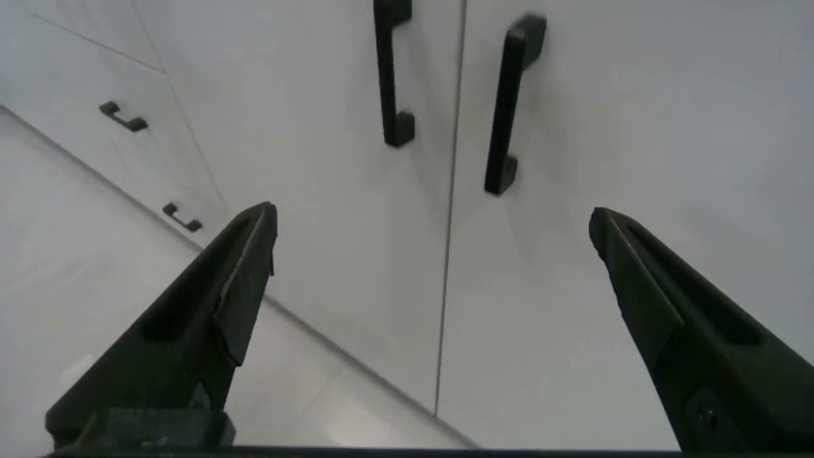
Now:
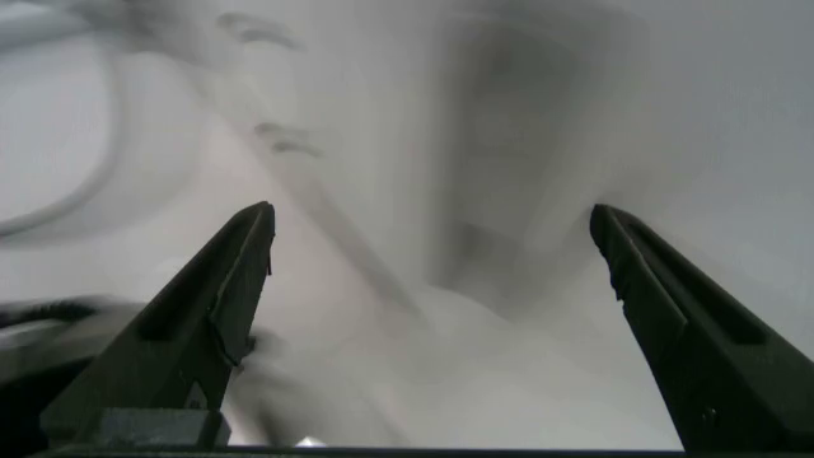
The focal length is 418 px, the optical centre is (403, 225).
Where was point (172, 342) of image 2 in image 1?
on the gripper
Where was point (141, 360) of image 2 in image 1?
on the gripper
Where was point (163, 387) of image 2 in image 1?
on the gripper
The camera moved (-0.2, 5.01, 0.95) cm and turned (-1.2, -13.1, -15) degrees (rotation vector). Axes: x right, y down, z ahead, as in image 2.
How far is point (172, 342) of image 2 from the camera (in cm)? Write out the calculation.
In image 1: it moves with the camera, so can't triangulate
Depth ≈ 7.4 cm
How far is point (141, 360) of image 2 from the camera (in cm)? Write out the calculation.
In image 1: it moves with the camera, so can't triangulate
Depth ≈ 7.0 cm
